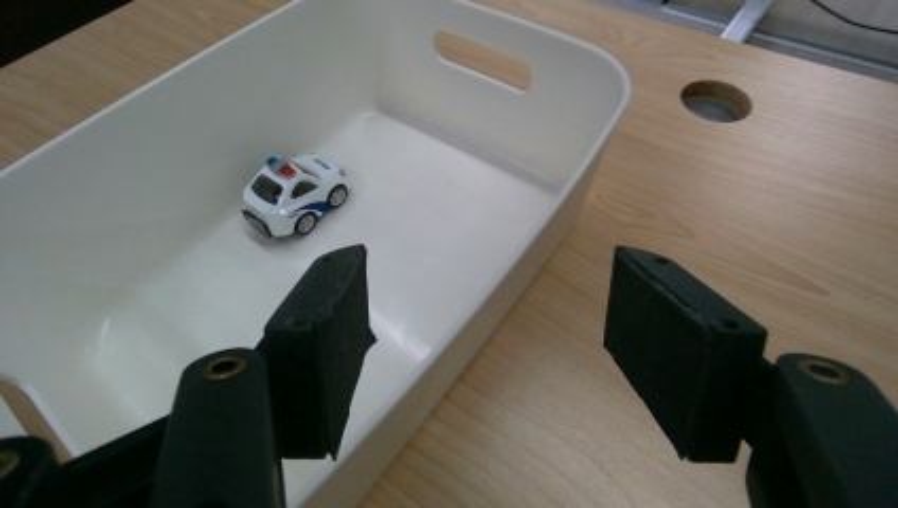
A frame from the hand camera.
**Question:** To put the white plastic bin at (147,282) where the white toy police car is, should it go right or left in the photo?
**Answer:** Right.

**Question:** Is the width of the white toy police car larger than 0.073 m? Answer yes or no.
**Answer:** No.

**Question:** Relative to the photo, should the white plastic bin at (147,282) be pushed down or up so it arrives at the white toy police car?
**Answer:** Up.

